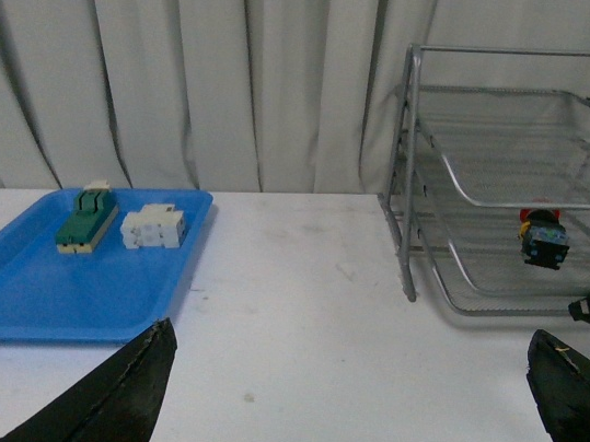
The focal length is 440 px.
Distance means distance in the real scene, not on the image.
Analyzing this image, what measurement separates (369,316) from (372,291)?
1.88 inches

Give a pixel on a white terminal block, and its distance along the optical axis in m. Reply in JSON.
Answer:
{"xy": [153, 229], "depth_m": 0.607}

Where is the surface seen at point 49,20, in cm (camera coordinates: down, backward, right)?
(-28.0, -62.1, -34.2)

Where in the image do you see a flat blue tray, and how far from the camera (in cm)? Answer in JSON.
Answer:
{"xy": [10, 294], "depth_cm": 52.9}

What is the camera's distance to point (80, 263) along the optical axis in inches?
23.11

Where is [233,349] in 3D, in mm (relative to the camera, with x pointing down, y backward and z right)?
(134, -451, -63)

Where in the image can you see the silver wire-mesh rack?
(470, 189)

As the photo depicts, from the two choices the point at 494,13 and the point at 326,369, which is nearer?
the point at 326,369

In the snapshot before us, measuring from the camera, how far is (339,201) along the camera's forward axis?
755mm

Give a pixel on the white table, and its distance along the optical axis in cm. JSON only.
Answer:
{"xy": [285, 294], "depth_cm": 53.3}

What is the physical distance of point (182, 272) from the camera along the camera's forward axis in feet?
1.727

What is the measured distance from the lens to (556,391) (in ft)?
0.281

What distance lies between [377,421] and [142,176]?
55.9cm

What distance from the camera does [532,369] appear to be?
95mm

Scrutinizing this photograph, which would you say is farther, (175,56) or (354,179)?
(354,179)

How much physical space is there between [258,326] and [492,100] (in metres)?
0.479

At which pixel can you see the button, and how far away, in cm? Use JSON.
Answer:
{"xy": [543, 240], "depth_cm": 43.2}

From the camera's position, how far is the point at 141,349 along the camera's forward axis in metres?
0.085

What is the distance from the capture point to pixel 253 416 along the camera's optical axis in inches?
14.86

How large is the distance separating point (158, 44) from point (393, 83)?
0.345 meters

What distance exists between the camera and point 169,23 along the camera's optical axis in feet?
2.026
